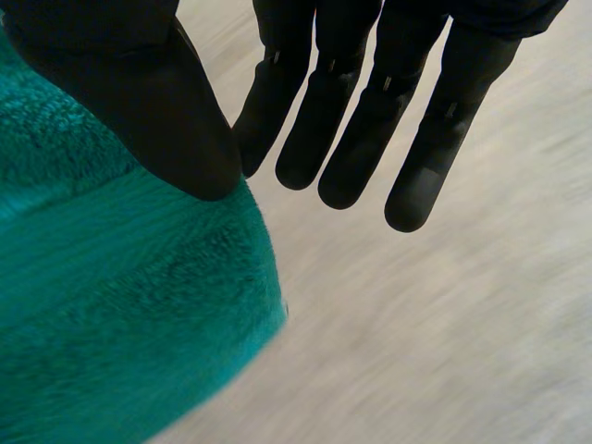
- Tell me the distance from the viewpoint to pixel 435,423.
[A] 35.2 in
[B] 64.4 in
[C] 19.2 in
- [C] 19.2 in
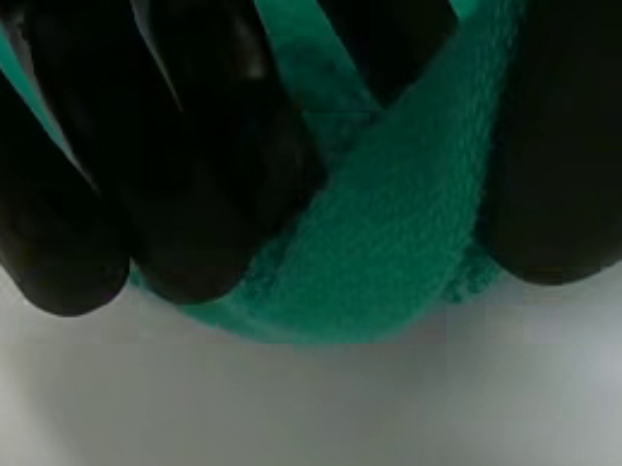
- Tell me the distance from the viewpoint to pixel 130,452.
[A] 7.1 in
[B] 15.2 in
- [A] 7.1 in
